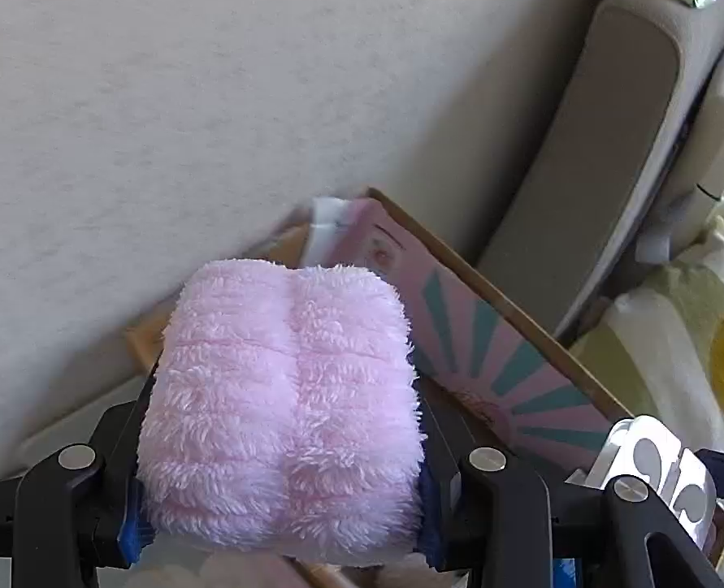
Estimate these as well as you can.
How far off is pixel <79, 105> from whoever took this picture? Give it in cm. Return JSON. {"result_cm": 14.6}
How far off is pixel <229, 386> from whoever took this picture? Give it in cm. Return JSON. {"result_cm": 8.6}
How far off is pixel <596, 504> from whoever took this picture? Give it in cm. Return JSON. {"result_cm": 7.7}
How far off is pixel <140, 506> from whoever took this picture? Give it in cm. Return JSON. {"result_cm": 7.3}
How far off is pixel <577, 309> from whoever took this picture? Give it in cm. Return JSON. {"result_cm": 52.4}
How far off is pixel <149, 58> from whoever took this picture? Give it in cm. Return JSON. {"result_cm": 15.5}
